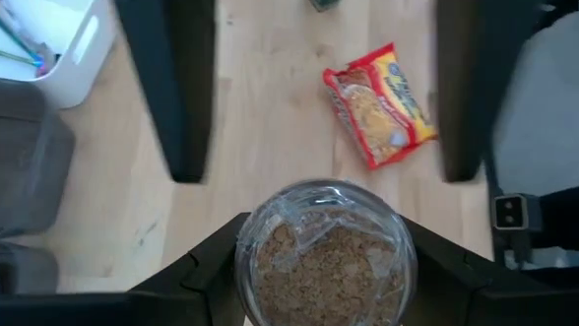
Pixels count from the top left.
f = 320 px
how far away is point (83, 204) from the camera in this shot 33.3 centimetres.
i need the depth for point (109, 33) Estimated at 36.8 centimetres.
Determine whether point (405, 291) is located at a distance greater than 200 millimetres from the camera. no
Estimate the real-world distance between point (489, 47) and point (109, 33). It comes to 41.5 centimetres.
